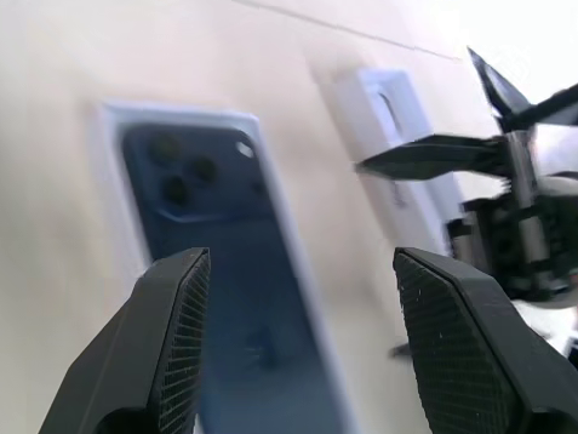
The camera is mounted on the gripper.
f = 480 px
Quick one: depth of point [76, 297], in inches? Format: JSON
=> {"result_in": 6.7}
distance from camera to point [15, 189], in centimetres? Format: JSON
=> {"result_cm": 16.5}
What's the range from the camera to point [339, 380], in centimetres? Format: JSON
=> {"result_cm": 24.7}
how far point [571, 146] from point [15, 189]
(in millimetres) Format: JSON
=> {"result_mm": 1115}
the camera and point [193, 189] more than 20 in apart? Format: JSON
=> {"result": false}
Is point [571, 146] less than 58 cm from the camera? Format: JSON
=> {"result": false}
